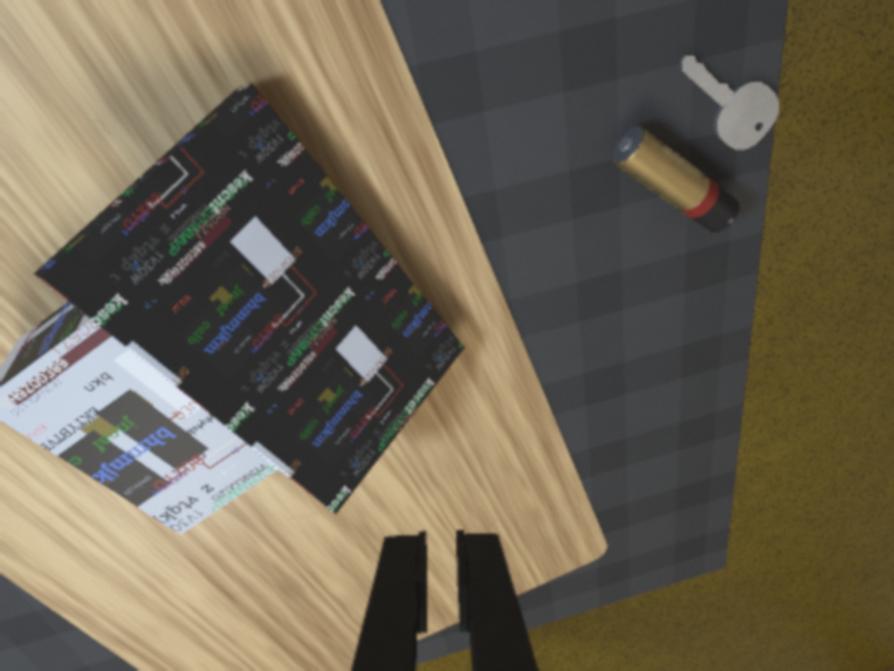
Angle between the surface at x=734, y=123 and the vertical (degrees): 90
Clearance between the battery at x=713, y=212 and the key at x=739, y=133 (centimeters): 1.7
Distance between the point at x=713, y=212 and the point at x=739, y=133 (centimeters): 3.7
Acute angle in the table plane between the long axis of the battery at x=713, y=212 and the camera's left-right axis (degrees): 34
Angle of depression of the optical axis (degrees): 55
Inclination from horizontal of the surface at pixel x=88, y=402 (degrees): 0
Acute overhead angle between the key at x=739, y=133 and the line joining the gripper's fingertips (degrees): 35
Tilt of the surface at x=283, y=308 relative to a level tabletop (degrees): 31
